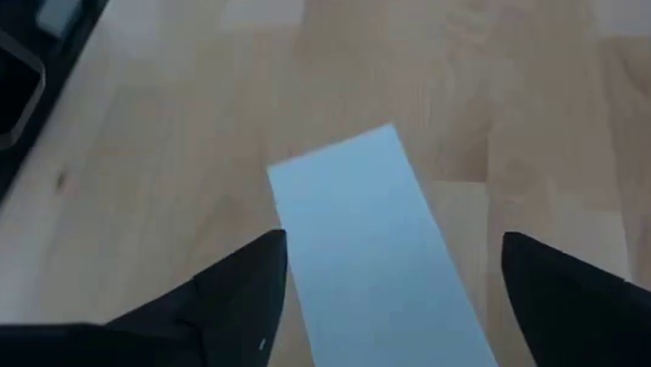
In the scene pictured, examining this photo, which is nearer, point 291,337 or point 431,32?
point 291,337

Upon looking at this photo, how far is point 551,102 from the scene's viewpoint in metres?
0.143

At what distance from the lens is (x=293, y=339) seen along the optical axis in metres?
0.132

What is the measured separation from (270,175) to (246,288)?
0.274ft

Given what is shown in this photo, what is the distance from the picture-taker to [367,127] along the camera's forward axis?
0.156 meters

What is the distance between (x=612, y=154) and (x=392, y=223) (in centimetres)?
8.1

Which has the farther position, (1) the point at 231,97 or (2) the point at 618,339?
(1) the point at 231,97

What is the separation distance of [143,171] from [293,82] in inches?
2.94

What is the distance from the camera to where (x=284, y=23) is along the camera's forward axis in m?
0.188

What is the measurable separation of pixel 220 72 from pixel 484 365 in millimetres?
159

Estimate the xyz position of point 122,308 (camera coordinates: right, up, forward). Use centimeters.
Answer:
(-7.5, -4.6, 15.1)

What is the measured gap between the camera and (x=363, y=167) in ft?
0.490

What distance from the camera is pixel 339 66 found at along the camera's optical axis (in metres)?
0.171

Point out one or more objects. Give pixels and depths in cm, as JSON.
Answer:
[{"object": "flat white cover strip", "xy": [374, 267], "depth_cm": 13.4}]

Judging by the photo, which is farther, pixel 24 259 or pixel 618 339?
pixel 24 259

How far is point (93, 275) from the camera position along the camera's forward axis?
6.23 inches

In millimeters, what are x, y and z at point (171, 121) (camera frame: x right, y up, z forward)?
(-68, 28, 180)

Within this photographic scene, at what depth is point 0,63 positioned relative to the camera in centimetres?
18.0
